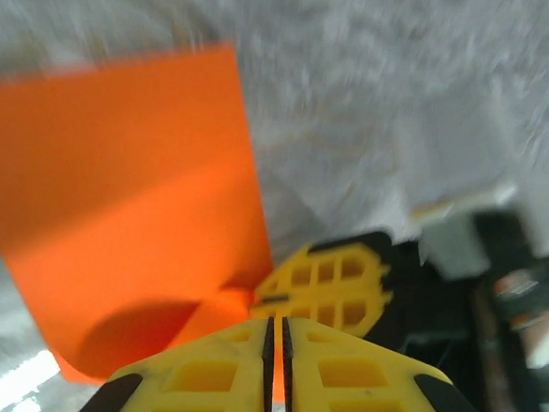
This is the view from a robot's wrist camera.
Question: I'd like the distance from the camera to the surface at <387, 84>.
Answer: ~9.0 in

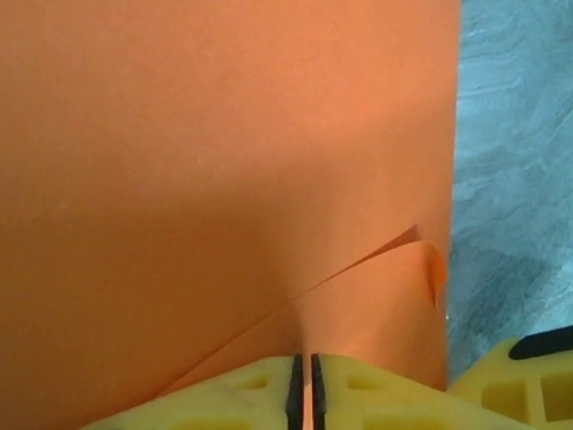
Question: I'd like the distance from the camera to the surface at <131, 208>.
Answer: ~2.6 in

